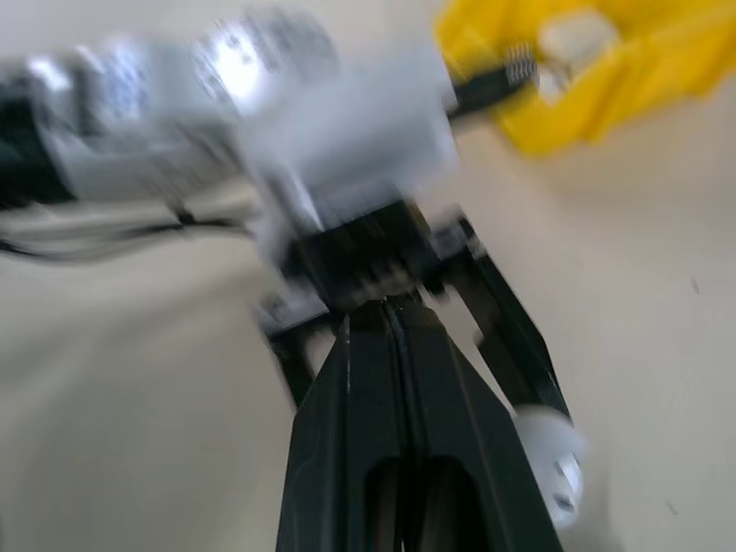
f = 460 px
(1) Does the gap between the lens and the surface at (297, 453) exceed 5 cm?
Solution: Yep
(2) Does the gap between the lens and the surface at (322, 179) exceed 8 cm?
Solution: Yep
(3) Does the gap between the lens and the surface at (396, 420) exceed 3 cm?
Solution: Yep
(4) Does the gap between the lens and the surface at (458, 282) exceed 32 cm?
Solution: Nope
(5) Does the gap between the lens and the surface at (284, 373) exceed 28 cm?
Solution: Nope
(6) Does the gap between the lens and the surface at (366, 189) exceed 6 cm?
Solution: Yep
(7) In this picture, how far from the camera is the surface at (40, 119)?
Solution: 14.4 cm
